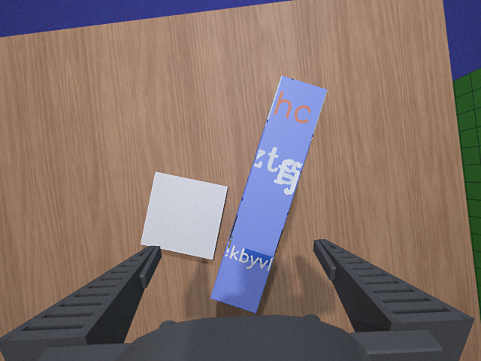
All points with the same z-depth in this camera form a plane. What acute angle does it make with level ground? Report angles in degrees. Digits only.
1
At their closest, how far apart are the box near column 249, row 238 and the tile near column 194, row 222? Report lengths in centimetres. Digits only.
0.8
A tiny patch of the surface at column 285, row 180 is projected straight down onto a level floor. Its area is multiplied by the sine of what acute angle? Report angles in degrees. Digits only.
90
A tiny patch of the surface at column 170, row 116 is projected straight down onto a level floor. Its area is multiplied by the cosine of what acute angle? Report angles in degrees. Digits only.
0
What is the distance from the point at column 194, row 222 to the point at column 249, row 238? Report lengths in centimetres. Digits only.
9.1
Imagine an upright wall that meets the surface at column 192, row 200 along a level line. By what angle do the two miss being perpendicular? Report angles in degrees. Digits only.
0
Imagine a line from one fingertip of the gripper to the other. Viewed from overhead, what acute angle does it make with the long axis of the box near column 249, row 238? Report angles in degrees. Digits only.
70
